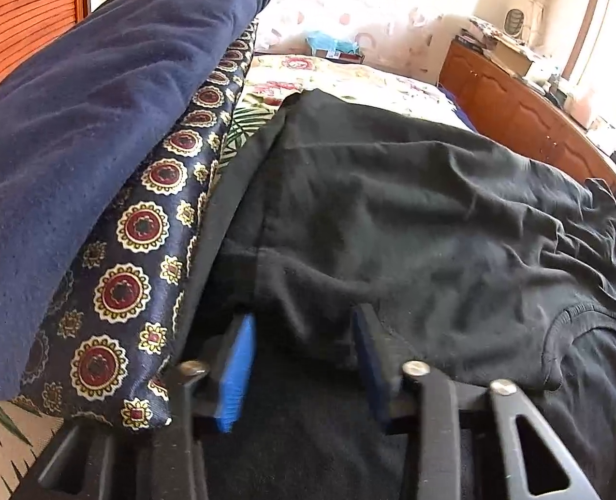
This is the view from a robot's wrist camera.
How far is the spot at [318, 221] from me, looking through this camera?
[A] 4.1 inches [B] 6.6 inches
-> B
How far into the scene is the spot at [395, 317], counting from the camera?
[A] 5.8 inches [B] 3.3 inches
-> A
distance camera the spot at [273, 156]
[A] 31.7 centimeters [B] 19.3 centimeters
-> B
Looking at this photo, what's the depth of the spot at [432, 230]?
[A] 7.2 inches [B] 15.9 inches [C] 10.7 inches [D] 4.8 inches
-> A
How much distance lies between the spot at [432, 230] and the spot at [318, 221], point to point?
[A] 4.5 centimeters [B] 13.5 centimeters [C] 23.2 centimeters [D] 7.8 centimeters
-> D
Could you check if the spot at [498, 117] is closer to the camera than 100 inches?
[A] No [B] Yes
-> B
